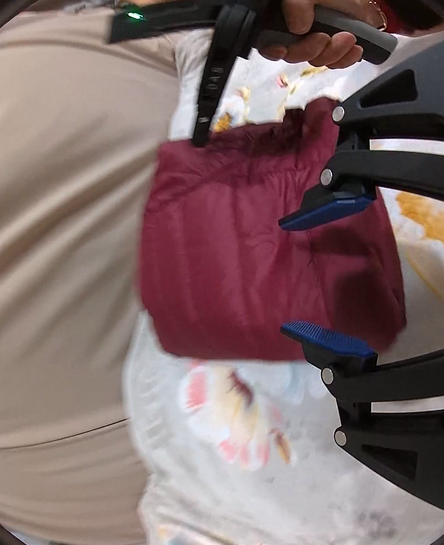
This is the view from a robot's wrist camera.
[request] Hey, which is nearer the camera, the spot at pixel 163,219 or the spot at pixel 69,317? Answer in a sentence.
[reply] Out of the spot at pixel 163,219 and the spot at pixel 69,317, closest to the camera is the spot at pixel 163,219.
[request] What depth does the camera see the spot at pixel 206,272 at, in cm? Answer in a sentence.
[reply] The depth of the spot at pixel 206,272 is 19.9 centimetres.
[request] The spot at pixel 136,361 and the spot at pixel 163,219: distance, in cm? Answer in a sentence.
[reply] The straight-line distance between the spot at pixel 136,361 and the spot at pixel 163,219 is 29.2 centimetres.
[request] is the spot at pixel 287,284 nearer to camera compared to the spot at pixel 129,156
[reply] yes
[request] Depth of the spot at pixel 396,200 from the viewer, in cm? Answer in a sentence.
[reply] The spot at pixel 396,200 sits 15.2 centimetres from the camera.
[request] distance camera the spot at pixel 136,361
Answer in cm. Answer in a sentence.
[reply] From the viewpoint of this photo, the spot at pixel 136,361 is 38.6 centimetres away.
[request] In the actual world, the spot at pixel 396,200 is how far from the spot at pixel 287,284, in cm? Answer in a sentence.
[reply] From the spot at pixel 396,200 to the spot at pixel 287,284 it is 13.8 centimetres.
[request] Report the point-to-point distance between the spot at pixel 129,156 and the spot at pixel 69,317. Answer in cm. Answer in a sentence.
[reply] The spot at pixel 129,156 and the spot at pixel 69,317 sit about 35.7 centimetres from each other.
